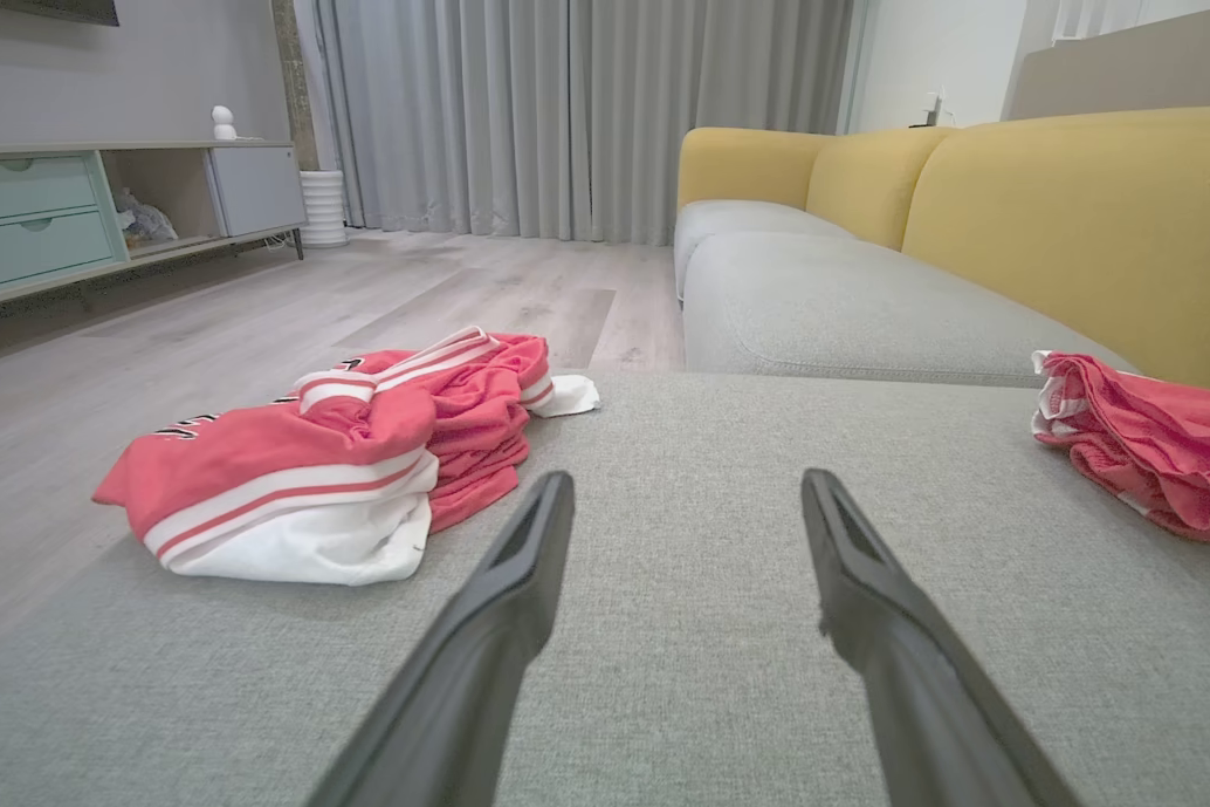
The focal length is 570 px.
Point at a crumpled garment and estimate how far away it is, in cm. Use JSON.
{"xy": [336, 470], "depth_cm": 24.1}
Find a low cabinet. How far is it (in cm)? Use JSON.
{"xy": [55, 221], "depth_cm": 150.4}
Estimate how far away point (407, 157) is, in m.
3.491
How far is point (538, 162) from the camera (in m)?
3.539
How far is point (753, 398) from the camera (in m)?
0.438
